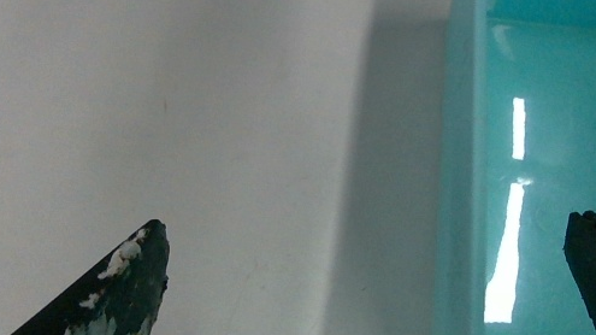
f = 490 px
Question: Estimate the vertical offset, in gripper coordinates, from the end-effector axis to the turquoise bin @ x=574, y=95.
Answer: Go 1.6 in down.

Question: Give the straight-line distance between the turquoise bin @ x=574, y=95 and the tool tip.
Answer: 7.3 in in a straight line.

